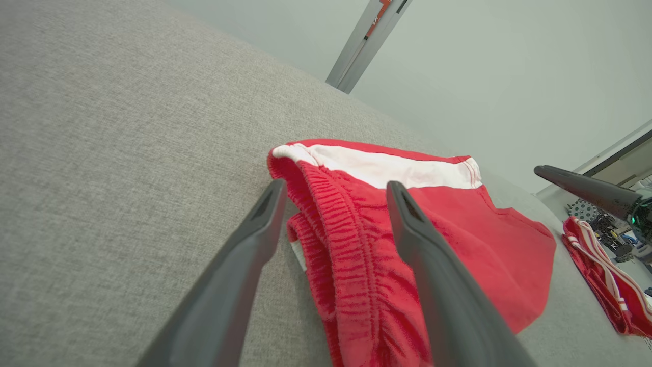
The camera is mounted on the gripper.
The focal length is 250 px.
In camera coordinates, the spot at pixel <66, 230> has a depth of 10.5 centimeters.
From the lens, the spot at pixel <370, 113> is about 35.3 centimeters away.
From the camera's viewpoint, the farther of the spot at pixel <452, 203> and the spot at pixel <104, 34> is the spot at pixel <452, 203>.
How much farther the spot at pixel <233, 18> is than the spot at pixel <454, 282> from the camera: 50.1 centimeters.
